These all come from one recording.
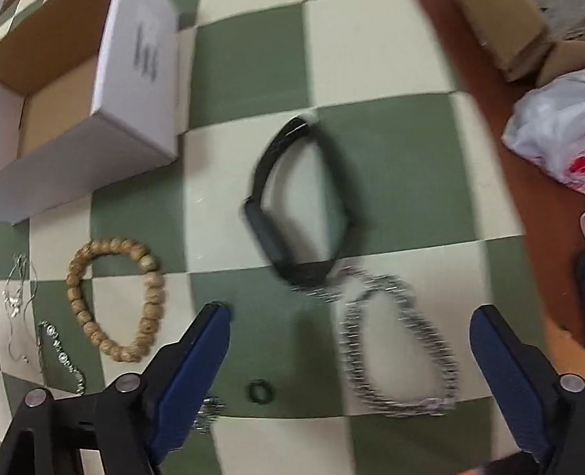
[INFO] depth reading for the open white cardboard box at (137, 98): 6.0 in
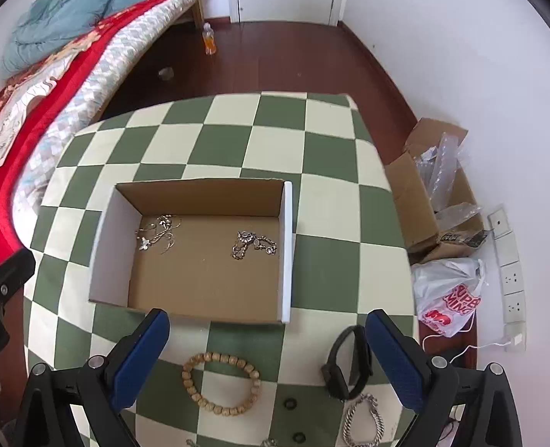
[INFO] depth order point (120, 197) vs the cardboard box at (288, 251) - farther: Point (120, 197)
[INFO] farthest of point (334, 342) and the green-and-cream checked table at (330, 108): The green-and-cream checked table at (330, 108)
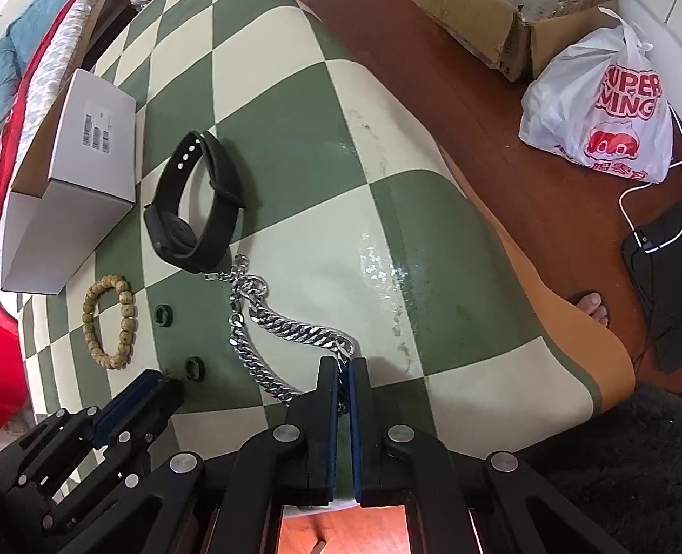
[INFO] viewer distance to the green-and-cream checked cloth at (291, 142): 5.8 in
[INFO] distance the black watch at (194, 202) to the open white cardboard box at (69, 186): 3.4 in
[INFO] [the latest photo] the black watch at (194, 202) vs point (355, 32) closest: The black watch at (194, 202)
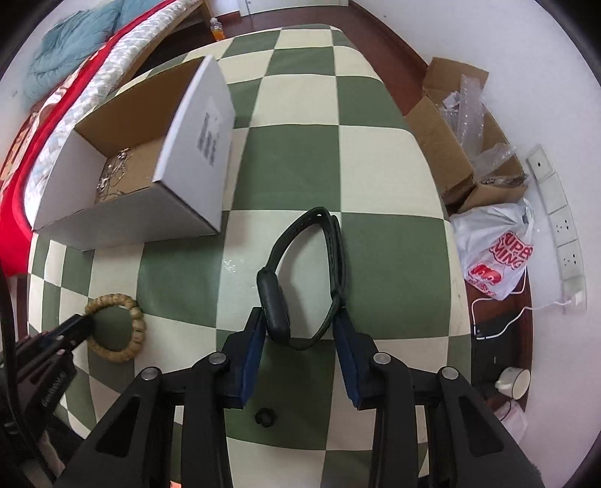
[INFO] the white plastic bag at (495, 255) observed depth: 15.0 in
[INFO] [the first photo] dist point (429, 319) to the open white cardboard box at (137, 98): 6.8 in
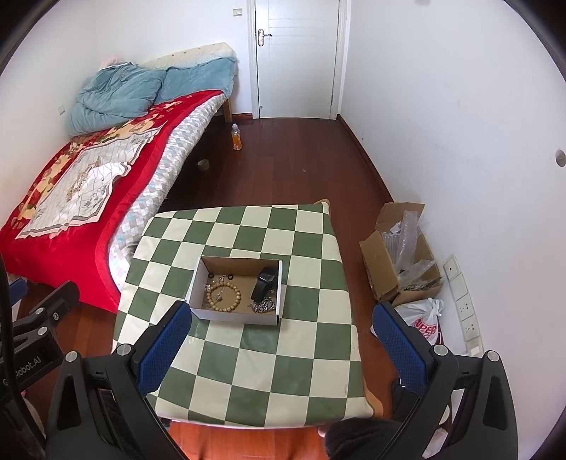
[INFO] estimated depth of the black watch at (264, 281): 16.7 in
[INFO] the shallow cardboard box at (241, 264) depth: 17.8 in
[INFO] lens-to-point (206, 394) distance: 12.8 in
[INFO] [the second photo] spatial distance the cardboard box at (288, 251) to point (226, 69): 51.4 in
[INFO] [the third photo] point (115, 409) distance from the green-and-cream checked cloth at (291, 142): 6.2 in
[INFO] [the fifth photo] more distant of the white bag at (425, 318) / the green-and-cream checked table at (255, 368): The white bag
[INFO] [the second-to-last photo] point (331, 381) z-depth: 4.7 in
